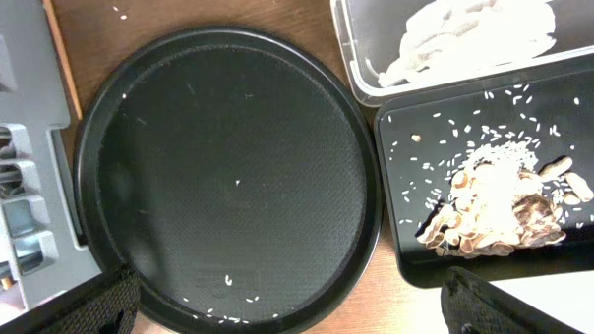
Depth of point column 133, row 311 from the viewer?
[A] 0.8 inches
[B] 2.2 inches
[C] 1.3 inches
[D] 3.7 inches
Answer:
D
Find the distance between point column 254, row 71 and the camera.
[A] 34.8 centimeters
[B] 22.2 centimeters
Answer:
A
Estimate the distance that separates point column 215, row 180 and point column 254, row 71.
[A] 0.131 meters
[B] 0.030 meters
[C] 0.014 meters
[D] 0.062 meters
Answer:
A
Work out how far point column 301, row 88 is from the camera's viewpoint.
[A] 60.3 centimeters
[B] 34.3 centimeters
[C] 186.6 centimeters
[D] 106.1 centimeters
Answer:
B
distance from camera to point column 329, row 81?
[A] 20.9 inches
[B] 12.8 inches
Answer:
B
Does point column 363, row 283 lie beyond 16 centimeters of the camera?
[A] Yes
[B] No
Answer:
A
